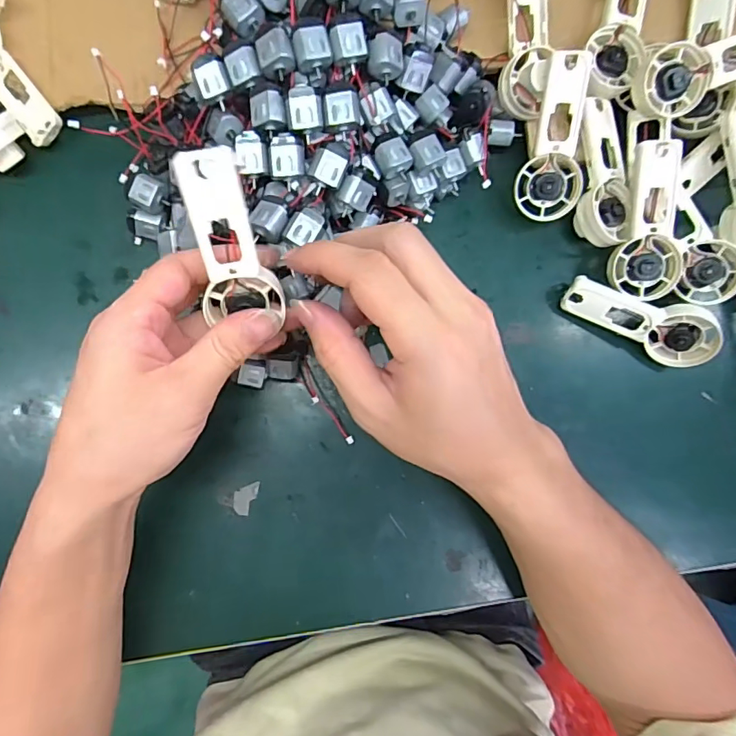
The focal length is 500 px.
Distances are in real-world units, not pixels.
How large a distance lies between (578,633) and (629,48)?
353 millimetres

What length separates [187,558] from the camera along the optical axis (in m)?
0.316

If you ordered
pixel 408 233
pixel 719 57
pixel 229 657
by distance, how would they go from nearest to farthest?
pixel 408 233
pixel 719 57
pixel 229 657

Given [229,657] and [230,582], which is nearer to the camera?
[230,582]

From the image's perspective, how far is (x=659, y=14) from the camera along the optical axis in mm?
344

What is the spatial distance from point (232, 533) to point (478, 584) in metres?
0.159

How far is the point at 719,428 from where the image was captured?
0.351m

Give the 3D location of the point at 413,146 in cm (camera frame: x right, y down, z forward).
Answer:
(2.6, -13.1, 29.8)

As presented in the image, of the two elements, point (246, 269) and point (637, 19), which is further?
point (637, 19)

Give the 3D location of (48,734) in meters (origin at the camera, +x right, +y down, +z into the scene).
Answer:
(-0.161, 0.184, 0.244)

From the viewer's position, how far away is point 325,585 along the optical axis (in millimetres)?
326

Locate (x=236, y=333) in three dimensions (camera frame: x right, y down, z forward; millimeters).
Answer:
(-62, -16, 230)

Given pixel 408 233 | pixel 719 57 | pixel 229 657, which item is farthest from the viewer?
pixel 229 657

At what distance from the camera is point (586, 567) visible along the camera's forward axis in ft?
0.845

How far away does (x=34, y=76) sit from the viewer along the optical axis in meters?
0.313

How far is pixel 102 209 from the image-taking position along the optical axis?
1.045 feet

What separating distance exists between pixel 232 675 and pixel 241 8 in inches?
19.87

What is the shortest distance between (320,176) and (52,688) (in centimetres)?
29.6

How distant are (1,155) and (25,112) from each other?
33 mm

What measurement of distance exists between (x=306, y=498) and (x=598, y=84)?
323mm

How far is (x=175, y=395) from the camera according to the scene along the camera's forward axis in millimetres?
216

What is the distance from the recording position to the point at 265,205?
10.62 inches

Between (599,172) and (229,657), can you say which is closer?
(599,172)
